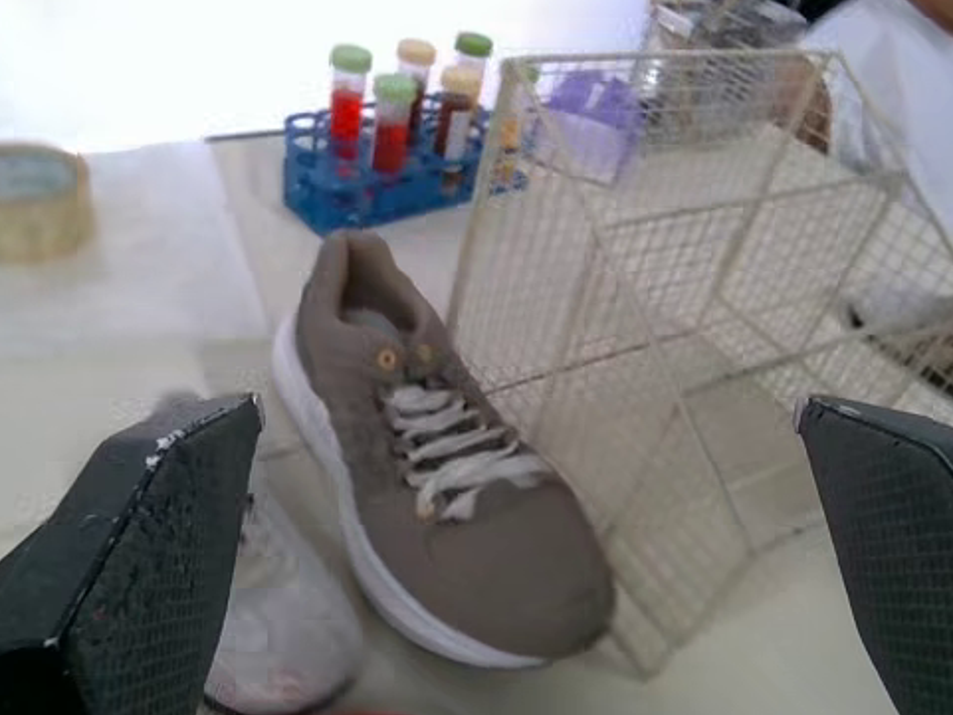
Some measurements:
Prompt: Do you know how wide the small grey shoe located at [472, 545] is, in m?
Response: 0.095 m

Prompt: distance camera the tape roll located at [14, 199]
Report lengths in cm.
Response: 52.0 cm

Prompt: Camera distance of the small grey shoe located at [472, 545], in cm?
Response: 34.4 cm

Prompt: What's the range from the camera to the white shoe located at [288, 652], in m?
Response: 0.314 m

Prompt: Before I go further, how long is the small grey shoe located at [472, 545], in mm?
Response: 216 mm

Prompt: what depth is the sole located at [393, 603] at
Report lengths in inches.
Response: 13.5 in

